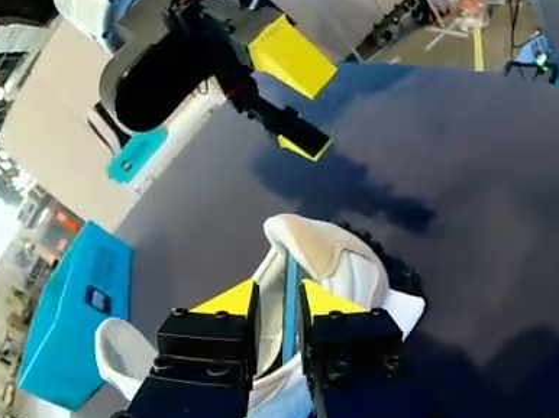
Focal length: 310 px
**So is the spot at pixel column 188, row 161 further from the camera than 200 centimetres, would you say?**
no

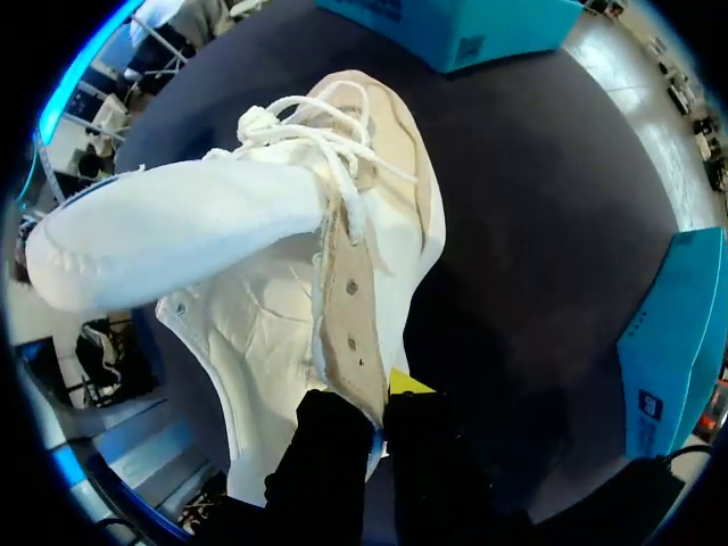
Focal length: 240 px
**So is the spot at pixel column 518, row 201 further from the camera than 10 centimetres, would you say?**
yes

